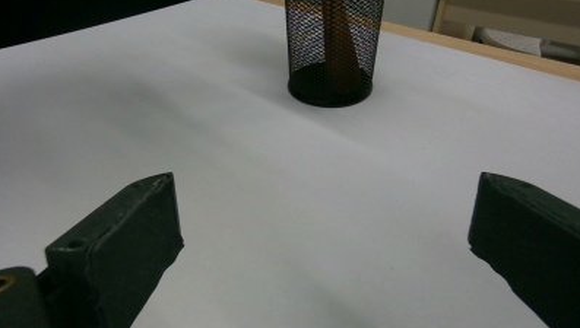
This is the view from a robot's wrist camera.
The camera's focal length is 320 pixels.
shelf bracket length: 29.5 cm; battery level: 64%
Q: How far is the spot at pixel (342, 44) from where the picture was taken? (in inches) Number only.
A: 9.9
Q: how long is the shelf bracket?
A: 29.5 cm
Q: What's the distance from my viewpoint to point (463, 206)? (in inches) Number only.
A: 7.8
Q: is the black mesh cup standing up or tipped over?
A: it's standing upright.
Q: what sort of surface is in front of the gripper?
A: a plain white tabletop
Q: Estimate the camera's range to point (418, 94). (in inches) Number only.
A: 11.9
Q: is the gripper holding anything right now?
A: no, nothing
